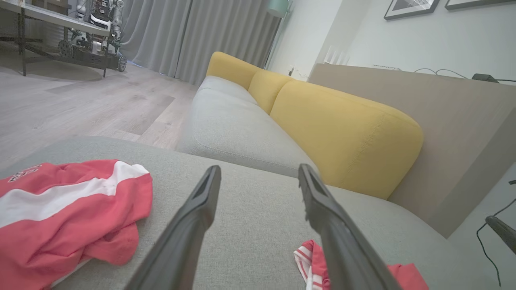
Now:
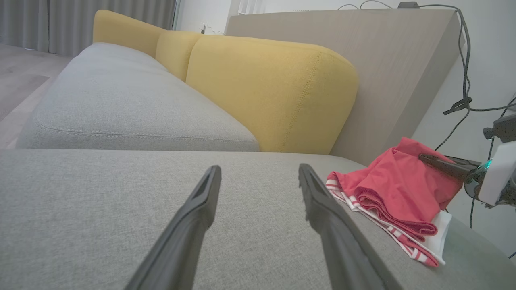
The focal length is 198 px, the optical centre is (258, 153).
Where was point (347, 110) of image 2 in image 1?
[409, 163]
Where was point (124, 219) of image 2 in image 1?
[252, 198]
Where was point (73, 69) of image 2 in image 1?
[204, 103]
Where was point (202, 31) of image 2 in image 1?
[290, 73]
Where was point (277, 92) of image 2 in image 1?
[344, 139]
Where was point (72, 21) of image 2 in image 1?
[194, 57]
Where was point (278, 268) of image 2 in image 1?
[316, 239]
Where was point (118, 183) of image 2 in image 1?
[246, 182]
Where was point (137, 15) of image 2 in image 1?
[240, 53]
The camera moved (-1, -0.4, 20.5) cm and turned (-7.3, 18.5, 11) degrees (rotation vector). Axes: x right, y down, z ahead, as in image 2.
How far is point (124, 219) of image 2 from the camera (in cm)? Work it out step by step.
Same point in image 1: (252, 198)
Lens distortion: small
With the camera's turn undone = (252, 198) rotated by (7.3, -18.5, -11) degrees = (193, 180)
Shift in x = 193 - 124 = 69 px
Pixels from centre = 193 - 258 = -65 px
Depth = (focal length * move right - pixels from centre * move ahead) / shift = (198 * (-1) - (-65) * 20.5) / 69 = (-198 - (-1332.5)) / 69 = 1134.5 / 69 = 16.4 cm
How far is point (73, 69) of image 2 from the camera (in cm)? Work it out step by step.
Same point in image 1: (204, 103)
Lens distortion: too large to triangulate
Estimated depth ≈ 65.7 cm
